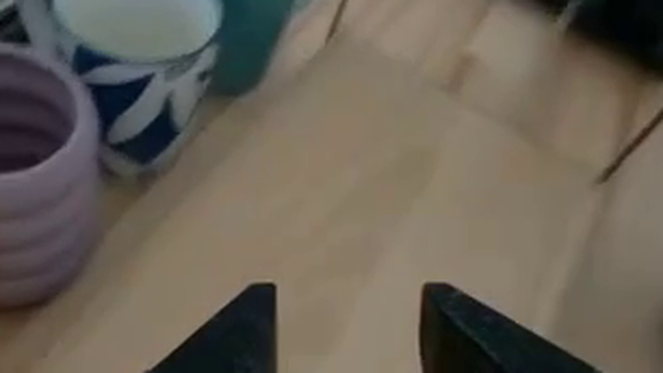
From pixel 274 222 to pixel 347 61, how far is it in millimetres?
139

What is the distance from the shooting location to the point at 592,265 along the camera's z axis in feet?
1.545

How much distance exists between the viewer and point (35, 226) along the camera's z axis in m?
0.289

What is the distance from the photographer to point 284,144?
0.397m

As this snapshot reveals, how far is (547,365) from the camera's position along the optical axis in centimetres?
7.8

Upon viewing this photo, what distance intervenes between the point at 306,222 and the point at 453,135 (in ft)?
0.414

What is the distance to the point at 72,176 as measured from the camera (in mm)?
291

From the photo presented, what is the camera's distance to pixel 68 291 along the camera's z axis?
0.342 m

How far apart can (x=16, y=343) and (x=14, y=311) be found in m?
0.017

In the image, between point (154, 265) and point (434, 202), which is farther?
point (434, 202)

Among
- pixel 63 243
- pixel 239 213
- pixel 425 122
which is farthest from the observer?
pixel 425 122

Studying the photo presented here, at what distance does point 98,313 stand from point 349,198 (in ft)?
0.484

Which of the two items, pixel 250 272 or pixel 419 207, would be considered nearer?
pixel 250 272

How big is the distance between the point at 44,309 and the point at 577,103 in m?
0.435

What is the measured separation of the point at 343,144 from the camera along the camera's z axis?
41.1 centimetres

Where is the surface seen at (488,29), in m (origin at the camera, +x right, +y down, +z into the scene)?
(0.132, -0.133, 0.605)

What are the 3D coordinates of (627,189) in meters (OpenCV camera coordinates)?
(0.218, 0.003, 0.529)

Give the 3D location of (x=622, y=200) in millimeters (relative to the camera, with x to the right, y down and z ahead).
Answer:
(210, 10, 519)

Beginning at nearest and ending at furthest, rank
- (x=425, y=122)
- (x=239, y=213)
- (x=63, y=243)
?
(x=63, y=243) < (x=239, y=213) < (x=425, y=122)

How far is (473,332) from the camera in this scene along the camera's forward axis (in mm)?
87

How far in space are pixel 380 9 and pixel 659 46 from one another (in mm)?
252

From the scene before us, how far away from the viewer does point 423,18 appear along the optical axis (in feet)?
1.937

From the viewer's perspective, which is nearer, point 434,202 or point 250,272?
point 250,272
